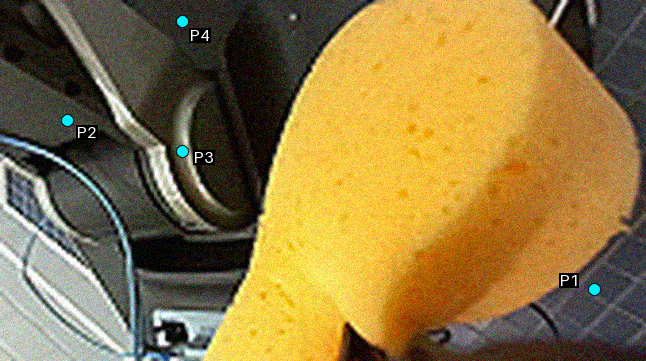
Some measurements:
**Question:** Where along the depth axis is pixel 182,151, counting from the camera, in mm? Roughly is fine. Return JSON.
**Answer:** {"result_mm": 224}

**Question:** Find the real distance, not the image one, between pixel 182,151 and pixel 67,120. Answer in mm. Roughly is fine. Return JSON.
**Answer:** {"result_mm": 74}

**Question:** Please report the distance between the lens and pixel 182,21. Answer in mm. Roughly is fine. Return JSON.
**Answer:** {"result_mm": 324}

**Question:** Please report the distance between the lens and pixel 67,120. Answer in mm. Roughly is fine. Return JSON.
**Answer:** {"result_mm": 215}

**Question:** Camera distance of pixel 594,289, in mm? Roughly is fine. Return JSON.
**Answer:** {"result_mm": 512}

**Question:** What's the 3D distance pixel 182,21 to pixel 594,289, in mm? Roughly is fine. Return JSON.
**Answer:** {"result_mm": 671}

